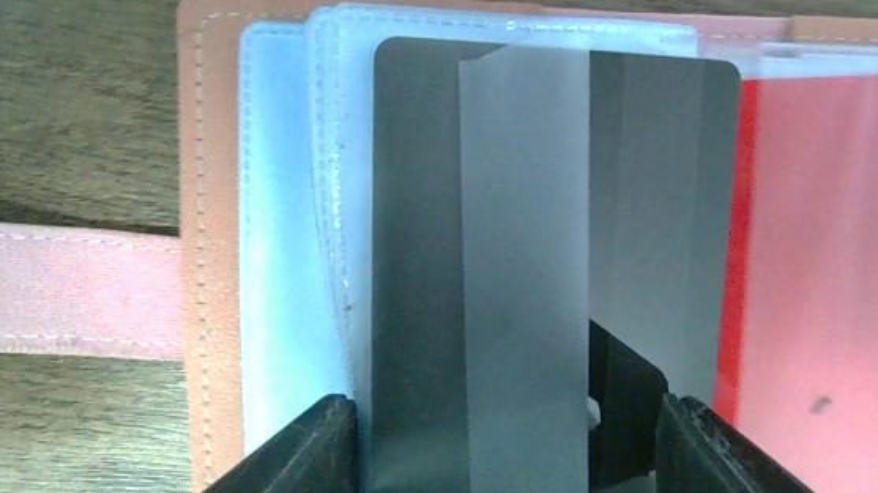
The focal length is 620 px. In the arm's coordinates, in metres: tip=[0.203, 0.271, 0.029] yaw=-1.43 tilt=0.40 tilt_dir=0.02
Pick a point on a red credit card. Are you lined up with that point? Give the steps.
Red credit card: at (863, 309)
Going straight down, the gripper lands at: (511, 436)
Error right in the image ~ 0.059 m
Error up in the image ~ 0.019 m
Image right, in the arm's axes = (cos(yaw), sin(yaw)) = (cos(-1.43), sin(-1.43)) = (0.140, -0.990)
Image up, in the arm's axes = (-sin(yaw), cos(yaw)) = (0.990, 0.140)
Move = error right * image right + error up * image up = 0.059 * (0.140, -0.990) + 0.019 * (0.990, 0.140) = (0.027, -0.056) m
New position = tip + move = (0.203, 0.271) + (0.027, -0.056) = (0.230, 0.215) m
Distance to move = sqrt(0.027**2 + (-0.056)**2) = 0.062 m
Lined up (within 0.02 m)? 0.062 >= 0.02, so no
